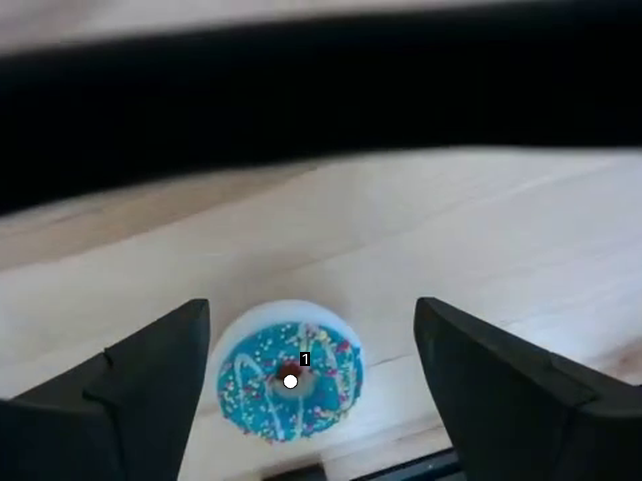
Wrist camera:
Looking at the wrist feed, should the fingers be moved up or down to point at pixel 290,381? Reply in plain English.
Shift down, then it points at pixel 290,381.
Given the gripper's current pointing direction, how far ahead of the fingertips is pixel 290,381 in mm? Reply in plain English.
10 mm in the pointing direction.
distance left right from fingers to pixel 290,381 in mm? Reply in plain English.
I'd say 6 mm left.
